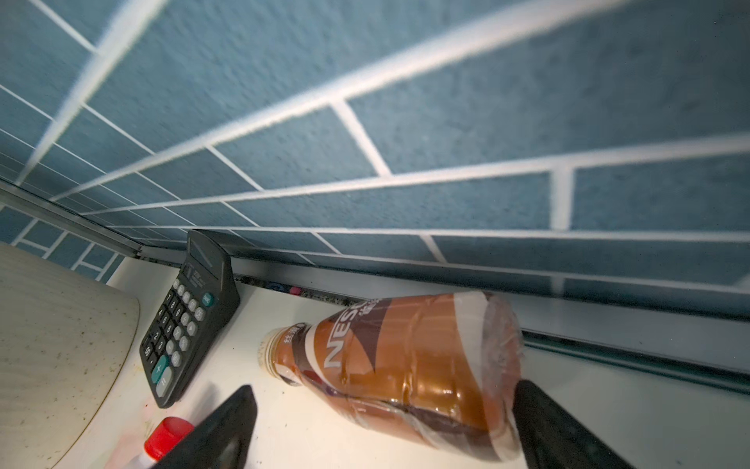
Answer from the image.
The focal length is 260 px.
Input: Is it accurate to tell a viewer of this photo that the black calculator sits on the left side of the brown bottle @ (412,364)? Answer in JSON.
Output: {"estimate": "yes"}
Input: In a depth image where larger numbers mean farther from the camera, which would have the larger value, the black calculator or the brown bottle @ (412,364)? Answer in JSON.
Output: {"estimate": "the black calculator"}
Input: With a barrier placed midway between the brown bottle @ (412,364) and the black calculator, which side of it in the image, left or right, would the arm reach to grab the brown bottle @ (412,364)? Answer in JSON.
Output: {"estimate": "right"}
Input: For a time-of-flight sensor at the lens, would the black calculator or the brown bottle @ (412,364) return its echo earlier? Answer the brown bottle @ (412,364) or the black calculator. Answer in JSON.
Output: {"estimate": "the brown bottle"}
